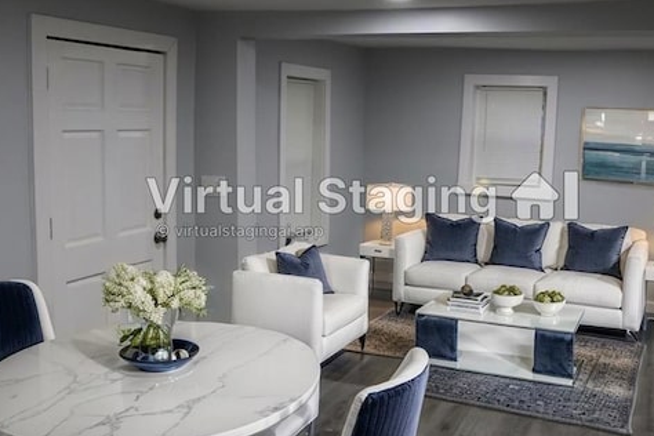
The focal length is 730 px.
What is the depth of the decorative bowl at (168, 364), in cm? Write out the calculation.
Edges: (122, 359), (199, 347)
Real size ~ 25.8 cm
Size in pixels = sqrt((199 - 122)**2 + (359 - 347)**2) = 78 px
Distance = focal length * real size / size in pixels = 730 * 25.8 / 78 = 241.5 cm
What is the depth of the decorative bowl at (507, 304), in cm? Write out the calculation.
Edges: (491, 298), (523, 299)
Real size ~ 21.5 cm
Size in pixels = sqrt((523 - 491)**2 + (299 - 298)**2) = 32 px
Distance = focal length * real size / size in pixels = 730 * 21.5 / 32 = 490.5 cm
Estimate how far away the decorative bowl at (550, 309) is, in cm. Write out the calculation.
Edges: (532, 304), (565, 304)
Real size ~ 21.6 cm
Size in pixels = 565 - 532 = 33 px
Distance = focal length * real size / size in pixels = 730 * 21.6 / 33 = 477.8 cm
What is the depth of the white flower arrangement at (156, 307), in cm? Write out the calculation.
Edges: (101, 298), (208, 298)
Real size ~ 35.8 cm
Size in pixels = 208 - 101 = 107 px
Distance = focal length * real size / size in pixels = 730 * 35.8 / 107 = 244.2 cm
